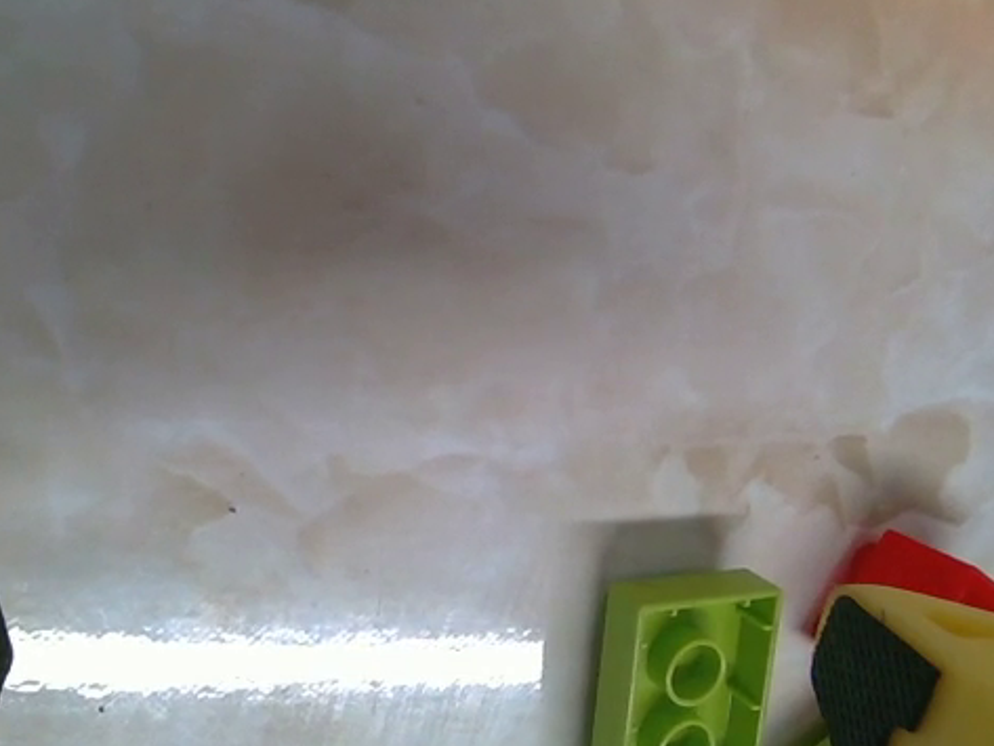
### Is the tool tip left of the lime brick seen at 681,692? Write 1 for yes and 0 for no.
1

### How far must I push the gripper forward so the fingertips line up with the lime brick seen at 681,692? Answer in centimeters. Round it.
4 centimeters

